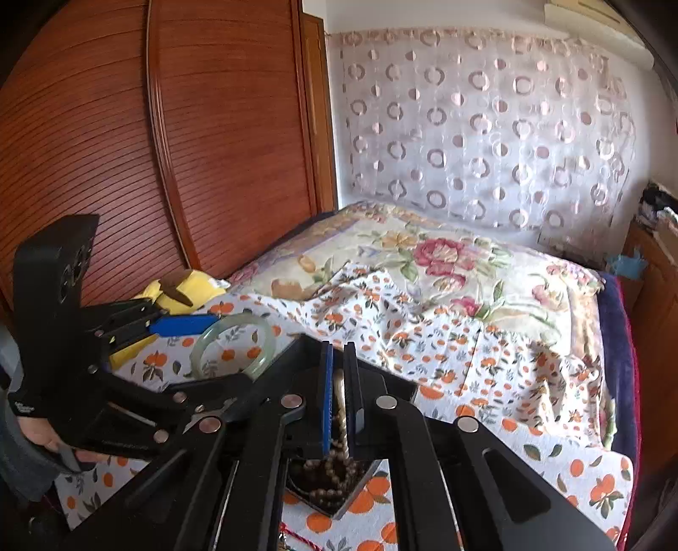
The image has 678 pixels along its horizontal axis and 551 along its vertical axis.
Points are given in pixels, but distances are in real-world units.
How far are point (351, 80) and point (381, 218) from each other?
1371 mm

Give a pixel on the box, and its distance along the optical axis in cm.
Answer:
(365, 479), 14.9 cm

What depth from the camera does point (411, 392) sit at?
0.634ft

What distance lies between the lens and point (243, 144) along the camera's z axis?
2.808 ft

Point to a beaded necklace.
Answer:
(339, 390)

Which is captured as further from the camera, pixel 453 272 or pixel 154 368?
pixel 453 272

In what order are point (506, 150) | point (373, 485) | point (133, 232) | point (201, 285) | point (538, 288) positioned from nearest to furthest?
point (373, 485) → point (201, 285) → point (133, 232) → point (538, 288) → point (506, 150)

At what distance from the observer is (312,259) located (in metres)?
0.937

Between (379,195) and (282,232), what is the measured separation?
3.954ft

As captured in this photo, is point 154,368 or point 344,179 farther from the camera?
point 344,179

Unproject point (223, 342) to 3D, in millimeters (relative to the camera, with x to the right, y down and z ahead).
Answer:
(-158, 79, 333)

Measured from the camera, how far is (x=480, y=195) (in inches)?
63.09

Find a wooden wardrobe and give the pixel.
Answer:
[127, 148]

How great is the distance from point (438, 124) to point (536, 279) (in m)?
1.317

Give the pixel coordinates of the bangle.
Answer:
(231, 350)

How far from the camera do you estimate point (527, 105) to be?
102.8cm

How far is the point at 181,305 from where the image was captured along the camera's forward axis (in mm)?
537

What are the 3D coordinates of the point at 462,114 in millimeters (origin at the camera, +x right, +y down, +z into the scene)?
(850, -1173, 1346)

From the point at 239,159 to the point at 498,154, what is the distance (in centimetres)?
160.5

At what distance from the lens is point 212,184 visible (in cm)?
81.4

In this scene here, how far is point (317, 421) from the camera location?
73 mm
